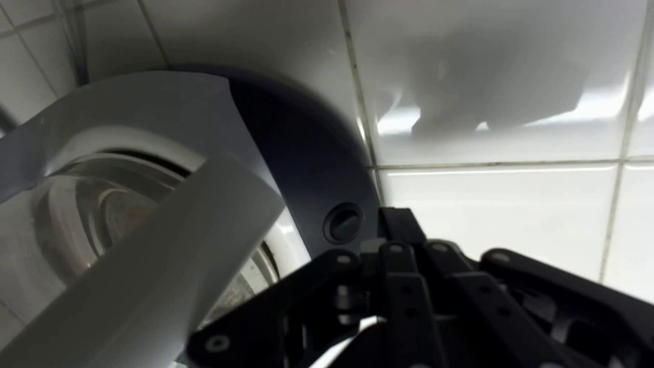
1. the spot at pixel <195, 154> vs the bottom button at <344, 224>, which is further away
Between the bottom button at <344, 224> and the spot at pixel <195, 154>, the one that lies farther from the camera is the bottom button at <344, 224>.
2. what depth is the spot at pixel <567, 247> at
The z-distance from the camera to the spot at pixel <567, 247> is 7.7in.
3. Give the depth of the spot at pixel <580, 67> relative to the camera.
The camera is separated from the spot at pixel <580, 67> by 5.8in.
